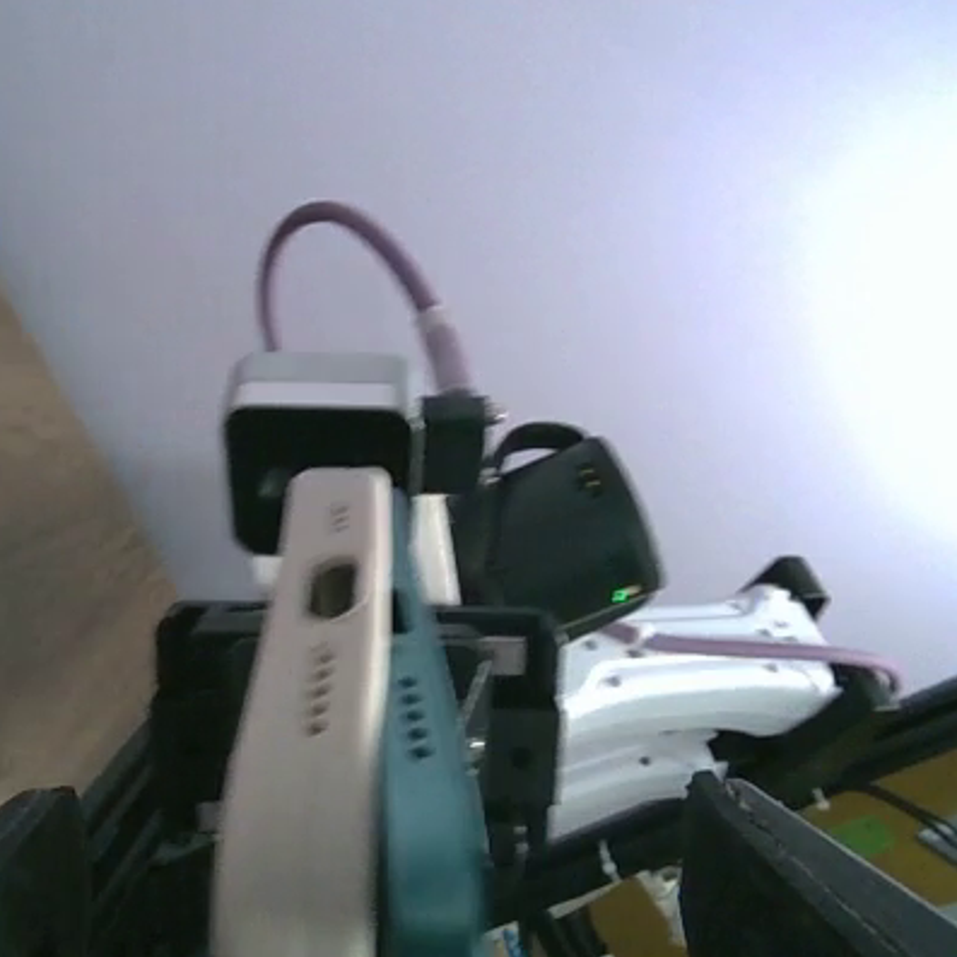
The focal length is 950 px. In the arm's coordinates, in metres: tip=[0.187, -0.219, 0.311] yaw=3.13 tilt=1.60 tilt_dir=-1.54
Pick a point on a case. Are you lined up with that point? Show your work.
Case: pixel (302, 825)
Spot straight below the gripper: left of the picture
Error right in the picture ≈ -0.018 m, after correcting for the viewing angle (in raw pixels, the point is right of the landing spot)
Error up in the picture ≈ -0.016 m
Picture right, in the arm's axes = (cos(yaw), sin(yaw)) = (cos(3.13), sin(3.13)) = (-1.000, 0.012)
Picture up, in the arm's axes = (-sin(yaw), cos(yaw)) = (-0.012, -1.000)
Move = error right × picture right + error up × picture up = -0.018 × (-1.000, 0.012) + (-0.016) × (-0.012, -1.000) = (0.018, 0.016) m
Goal = tip + move = (0.187, -0.219) + (0.018, 0.016) = (0.205, -0.203) m
Distance to move = √(0.018² + 0.016²) = 0.024 m
Lined up (within 0.02 m)? 0.024 ≥ 0.02, so no
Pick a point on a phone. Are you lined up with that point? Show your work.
Phone: pixel (439, 876)
Spot straight below the gripper: left of the picture
Error right in the picture ≈ -0.011 m, after correcting for the viewing angle (in raw pixels, the point is right of the landing spot)
Error up in the picture ≈ -0.020 m
Picture right, in the arm's axes = (cos(yaw), sin(yaw)) = (cos(3.13), sin(3.13)) = (-1.000, 0.012)
Picture up, in the arm's axes = (-sin(yaw), cos(yaw)) = (-0.012, -1.000)
Move = error right × picture right + error up × picture up = -0.011 × (-1.000, 0.012) + (-0.020) × (-0.012, -1.000) = (0.011, 0.020) m
Goal = tip + move = (0.187, -0.219) + (0.011, 0.020) = (0.198, -0.199) m
Distance to move = √(0.011² + 0.020²) = 0.023 m
Lined up (within 0.02 m)? 0.023 ≥ 0.02, so no
